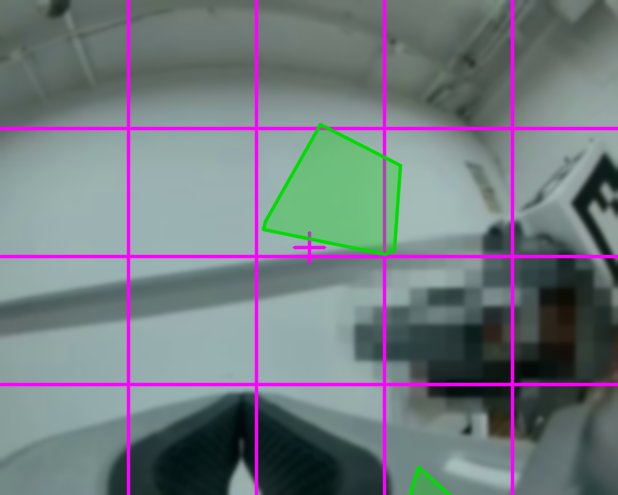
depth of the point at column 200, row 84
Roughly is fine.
Around 1.4 m.
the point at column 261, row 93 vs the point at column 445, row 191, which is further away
The farther one is the point at column 445, row 191.
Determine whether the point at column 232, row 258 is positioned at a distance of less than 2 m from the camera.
yep
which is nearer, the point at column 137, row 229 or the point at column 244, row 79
The point at column 137, row 229 is nearer the lens.
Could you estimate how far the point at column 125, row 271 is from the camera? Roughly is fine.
Roughly 0.8 m from the viewpoint.
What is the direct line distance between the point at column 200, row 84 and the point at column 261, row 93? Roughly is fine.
Close to 0.4 m.
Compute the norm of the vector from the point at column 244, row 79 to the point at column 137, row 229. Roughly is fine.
Close to 1.4 m.
